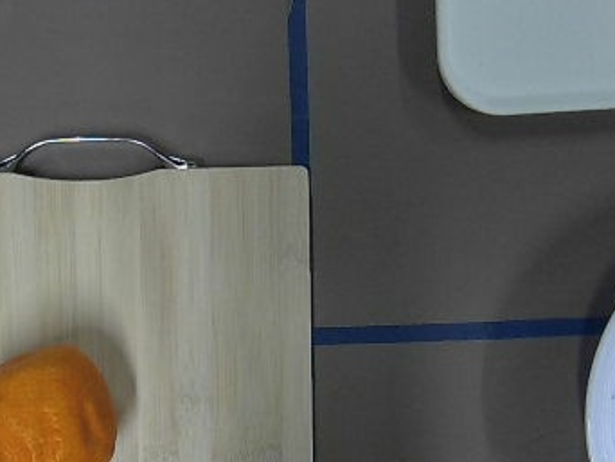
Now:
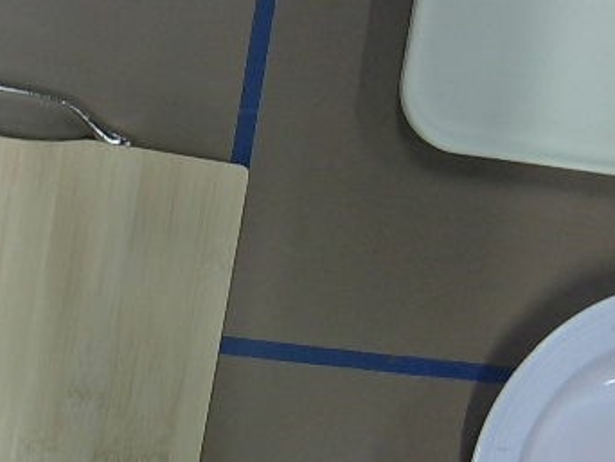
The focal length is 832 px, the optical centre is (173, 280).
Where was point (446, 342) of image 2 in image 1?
[541, 300]
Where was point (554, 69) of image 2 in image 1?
[593, 17]
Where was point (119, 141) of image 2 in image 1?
[186, 165]
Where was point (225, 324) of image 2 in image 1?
[313, 316]
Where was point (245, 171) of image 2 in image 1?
[304, 170]
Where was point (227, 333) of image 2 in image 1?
[317, 324]
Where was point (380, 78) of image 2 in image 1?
[418, 62]
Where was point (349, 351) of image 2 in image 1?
[442, 323]
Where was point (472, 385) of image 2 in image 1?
[577, 340]
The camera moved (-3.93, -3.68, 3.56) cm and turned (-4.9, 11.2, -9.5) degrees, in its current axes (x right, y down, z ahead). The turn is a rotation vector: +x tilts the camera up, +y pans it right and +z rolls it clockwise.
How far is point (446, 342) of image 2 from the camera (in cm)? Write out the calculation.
Match in image 1: (541, 300)
Lens distortion: small
With the camera's turn undone = (541, 300) rotated by (4.9, -11.2, 9.5) degrees = (358, 274)
Parallax in x = 358 − 446 = -88 px
Pixels from centre = 358 − 173 = 185 px
Depth = (focal length × move right − pixels from centre × move ahead) / parallax = (832 × (-3.93) − 185 × 3.56) / (-88) = (-3269.76 − 658.6) / (-88) = -3928.36 / (-88) = 44.6 cm
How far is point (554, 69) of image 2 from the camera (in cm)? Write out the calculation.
Match in image 1: (593, 17)
Lens distortion: small
With the camera's turn undone = (593, 17) rotated by (4.9, -11.2, 9.5) degrees = (454, 18)
Parallax in x = 454 − 554 = -100 px
Pixels from centre = 454 − 173 = 281 px
Depth = (focal length × move right − pixels from centre × move ahead) / parallax = (832 × (-3.93) − 281 × 3.56) / (-100) = (-3269.76 − 1000.36) / (-100) = -4270.12 / (-100) = 42.7 cm
